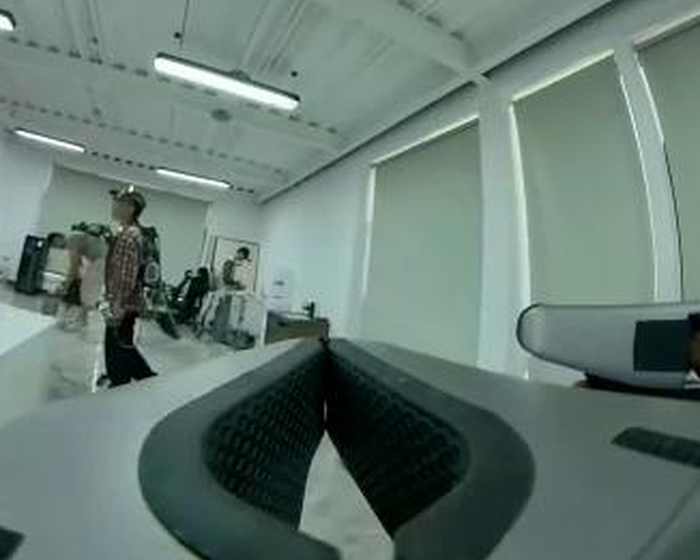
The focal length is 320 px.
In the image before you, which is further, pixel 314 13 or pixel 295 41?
pixel 295 41

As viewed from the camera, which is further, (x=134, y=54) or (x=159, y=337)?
(x=159, y=337)

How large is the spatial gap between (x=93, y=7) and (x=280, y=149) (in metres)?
2.91

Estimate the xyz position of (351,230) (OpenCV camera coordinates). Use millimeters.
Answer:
(15, -544, 3606)

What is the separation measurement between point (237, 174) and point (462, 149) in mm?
3558

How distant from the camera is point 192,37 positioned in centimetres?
185.6

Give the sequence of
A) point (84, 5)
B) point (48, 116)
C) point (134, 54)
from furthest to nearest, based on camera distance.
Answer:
point (48, 116) → point (134, 54) → point (84, 5)

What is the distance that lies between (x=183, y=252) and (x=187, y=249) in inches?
3.02

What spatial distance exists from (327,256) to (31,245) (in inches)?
194.36

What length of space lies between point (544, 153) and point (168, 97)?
10.836 ft

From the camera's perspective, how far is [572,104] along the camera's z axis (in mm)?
1697

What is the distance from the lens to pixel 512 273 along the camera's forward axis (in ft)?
6.52

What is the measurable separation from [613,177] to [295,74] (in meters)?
2.52

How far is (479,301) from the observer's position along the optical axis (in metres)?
2.35

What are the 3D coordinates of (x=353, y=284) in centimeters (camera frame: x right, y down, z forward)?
(3.5, 4.8, 350.7)

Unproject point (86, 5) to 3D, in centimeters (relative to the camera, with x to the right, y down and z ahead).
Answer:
(-198.4, -190.1, 136.6)

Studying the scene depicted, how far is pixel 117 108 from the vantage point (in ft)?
10.01

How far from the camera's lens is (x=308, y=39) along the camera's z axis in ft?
6.34

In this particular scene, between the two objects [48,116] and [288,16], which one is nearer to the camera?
[288,16]

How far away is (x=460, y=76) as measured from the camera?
6.729 ft

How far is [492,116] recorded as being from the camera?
2.10 m

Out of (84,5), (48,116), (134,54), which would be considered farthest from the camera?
(48,116)

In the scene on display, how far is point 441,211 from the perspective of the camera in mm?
2685
